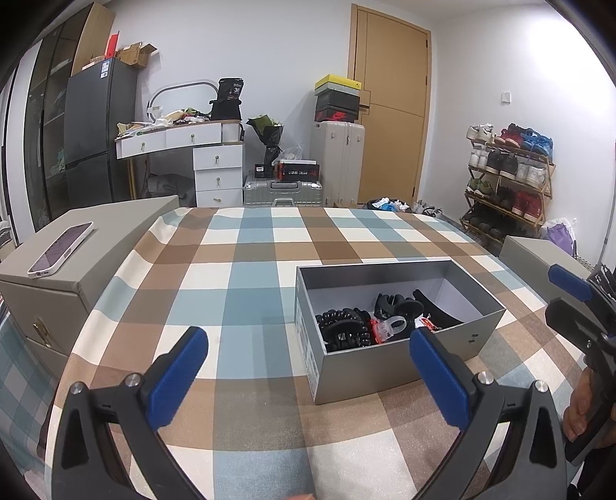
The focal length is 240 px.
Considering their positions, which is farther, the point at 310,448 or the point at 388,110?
the point at 388,110

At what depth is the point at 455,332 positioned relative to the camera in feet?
0.485

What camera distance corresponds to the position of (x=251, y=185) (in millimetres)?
1318

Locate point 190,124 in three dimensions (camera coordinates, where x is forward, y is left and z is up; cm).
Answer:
(120.8, 76.7, 89.6)

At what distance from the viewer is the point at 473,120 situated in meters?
1.409

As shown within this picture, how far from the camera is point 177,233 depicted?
392 mm

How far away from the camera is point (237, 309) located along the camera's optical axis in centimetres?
24.6

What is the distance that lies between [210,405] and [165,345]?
0.080 metres

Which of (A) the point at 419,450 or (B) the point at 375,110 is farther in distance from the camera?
(B) the point at 375,110

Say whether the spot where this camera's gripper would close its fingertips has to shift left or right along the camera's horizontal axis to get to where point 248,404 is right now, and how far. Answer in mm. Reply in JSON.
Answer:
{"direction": "left", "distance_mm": 44}

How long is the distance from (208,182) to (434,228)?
4.667ft

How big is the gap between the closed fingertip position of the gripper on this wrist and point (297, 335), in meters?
0.092

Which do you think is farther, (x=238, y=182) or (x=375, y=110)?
(x=375, y=110)

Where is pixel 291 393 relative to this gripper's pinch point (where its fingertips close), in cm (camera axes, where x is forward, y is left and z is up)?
(3.3, 1.3, -6.7)

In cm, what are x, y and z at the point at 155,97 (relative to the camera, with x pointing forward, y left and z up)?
(127.6, 125.0, 135.1)

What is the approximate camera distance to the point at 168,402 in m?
0.061

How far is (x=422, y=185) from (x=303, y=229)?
2310 mm

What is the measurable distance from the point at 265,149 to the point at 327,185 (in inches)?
25.91

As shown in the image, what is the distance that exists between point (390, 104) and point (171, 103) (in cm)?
195.5

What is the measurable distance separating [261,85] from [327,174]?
1004mm

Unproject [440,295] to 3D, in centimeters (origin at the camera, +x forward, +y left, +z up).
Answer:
(25.9, -16.3, -4.0)

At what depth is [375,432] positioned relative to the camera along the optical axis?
5.29 inches

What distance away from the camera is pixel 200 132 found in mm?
1237

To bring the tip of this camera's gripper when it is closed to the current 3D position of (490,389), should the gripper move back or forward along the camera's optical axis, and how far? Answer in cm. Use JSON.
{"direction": "back", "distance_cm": 7.5}

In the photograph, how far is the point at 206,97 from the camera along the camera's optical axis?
1.413m

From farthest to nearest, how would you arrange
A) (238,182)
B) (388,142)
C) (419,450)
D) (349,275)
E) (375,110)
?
(388,142) > (375,110) > (238,182) > (349,275) > (419,450)

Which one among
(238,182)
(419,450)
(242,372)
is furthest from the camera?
(238,182)
